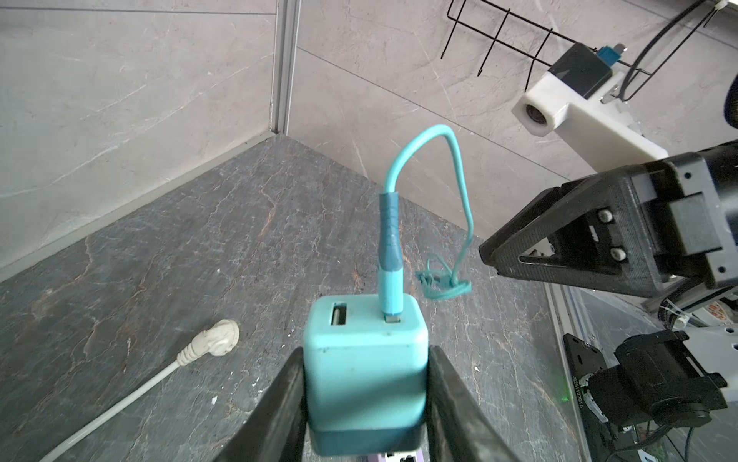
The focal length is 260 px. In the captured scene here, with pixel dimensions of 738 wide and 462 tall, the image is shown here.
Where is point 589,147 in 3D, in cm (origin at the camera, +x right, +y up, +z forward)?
(15.3, 4.6, 18.0)

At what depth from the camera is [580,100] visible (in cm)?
16.6

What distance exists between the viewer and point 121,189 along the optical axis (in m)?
0.389

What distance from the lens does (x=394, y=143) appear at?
63.8 cm

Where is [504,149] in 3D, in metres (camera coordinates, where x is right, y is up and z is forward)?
(0.294, 0.140, 0.563)

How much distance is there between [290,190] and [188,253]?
8.27 inches

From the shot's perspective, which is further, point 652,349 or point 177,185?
point 177,185

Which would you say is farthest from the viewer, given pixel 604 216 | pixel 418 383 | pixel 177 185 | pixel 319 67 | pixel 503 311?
pixel 319 67

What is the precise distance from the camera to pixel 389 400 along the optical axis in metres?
0.082

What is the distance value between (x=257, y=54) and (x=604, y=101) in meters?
0.584

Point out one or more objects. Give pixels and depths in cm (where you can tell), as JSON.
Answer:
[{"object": "white plug", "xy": [220, 338], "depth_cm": 27.5}, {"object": "teal cable", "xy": [389, 223]}, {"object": "teal charger cube", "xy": [365, 372], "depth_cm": 8.0}]

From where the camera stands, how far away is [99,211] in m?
0.370

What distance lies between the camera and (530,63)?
1.549ft

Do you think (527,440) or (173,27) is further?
(173,27)

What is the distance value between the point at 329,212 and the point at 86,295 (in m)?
0.342

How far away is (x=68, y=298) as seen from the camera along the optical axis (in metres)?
0.286

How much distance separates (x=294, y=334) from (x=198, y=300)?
12.8 cm

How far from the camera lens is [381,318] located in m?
0.087
